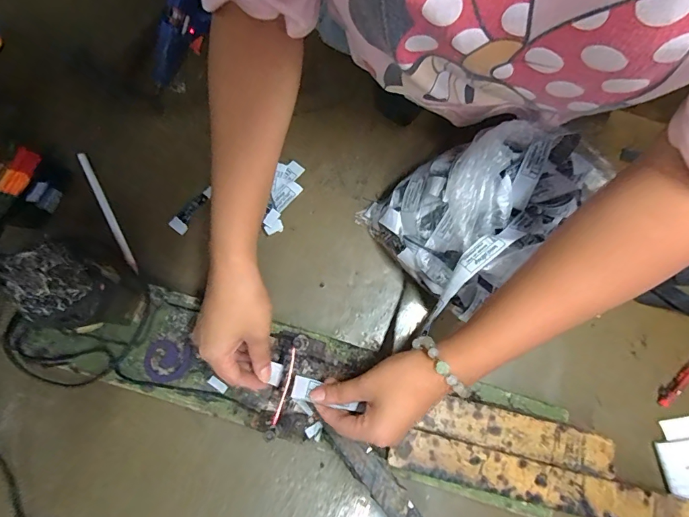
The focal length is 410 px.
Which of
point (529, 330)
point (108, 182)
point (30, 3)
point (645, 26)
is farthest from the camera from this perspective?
point (30, 3)

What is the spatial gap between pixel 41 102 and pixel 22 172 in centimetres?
12.5

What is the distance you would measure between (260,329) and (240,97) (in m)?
0.193

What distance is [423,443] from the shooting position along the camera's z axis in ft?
1.289

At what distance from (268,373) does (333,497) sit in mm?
149

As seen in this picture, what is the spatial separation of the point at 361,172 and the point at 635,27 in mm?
327

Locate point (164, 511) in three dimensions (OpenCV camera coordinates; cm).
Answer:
(-18.2, 25.4, 40.7)

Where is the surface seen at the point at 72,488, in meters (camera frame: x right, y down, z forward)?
(-0.278, 0.234, 0.410)

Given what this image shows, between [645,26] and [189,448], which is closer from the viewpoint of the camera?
[645,26]

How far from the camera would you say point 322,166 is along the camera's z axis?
1.664ft

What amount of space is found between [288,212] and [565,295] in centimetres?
30.6

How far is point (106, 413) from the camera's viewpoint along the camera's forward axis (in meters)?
0.429

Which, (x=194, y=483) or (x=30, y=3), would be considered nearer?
(x=194, y=483)

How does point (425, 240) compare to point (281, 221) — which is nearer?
point (425, 240)

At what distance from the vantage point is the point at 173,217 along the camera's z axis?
475mm

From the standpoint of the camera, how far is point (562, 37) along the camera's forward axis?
0.764ft

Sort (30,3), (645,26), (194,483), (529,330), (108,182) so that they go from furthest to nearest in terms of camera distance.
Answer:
(30,3), (108,182), (194,483), (529,330), (645,26)

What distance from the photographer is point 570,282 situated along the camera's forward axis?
28.4 cm

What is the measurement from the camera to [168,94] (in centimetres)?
51.4

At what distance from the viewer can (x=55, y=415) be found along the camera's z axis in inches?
16.67

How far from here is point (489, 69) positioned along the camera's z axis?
28.6 centimetres

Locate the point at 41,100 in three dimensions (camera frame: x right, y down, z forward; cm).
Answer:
(-37.9, -19.7, 50.1)

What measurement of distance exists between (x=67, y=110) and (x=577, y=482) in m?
0.699
